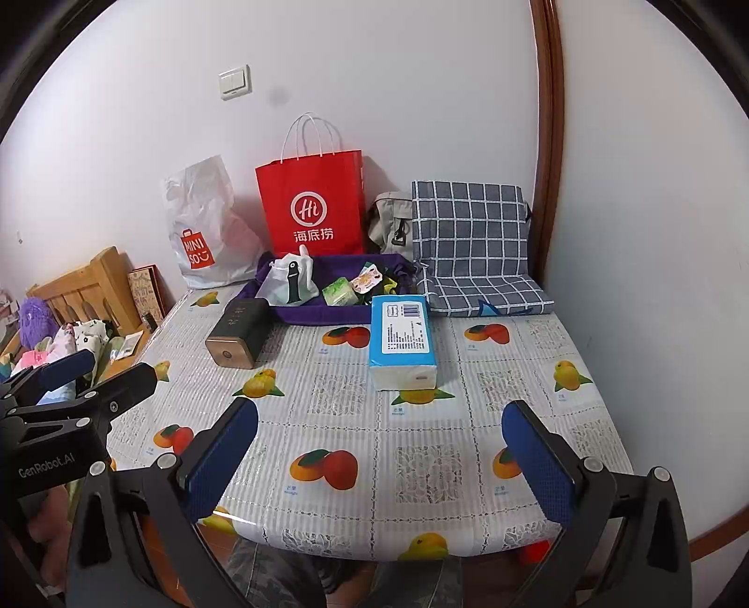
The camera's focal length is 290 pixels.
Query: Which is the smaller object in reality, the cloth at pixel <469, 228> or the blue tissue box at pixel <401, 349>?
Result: the blue tissue box
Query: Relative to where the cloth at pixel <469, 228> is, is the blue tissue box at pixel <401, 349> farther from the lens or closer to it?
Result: closer
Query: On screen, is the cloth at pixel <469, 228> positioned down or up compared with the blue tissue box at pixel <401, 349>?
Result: up
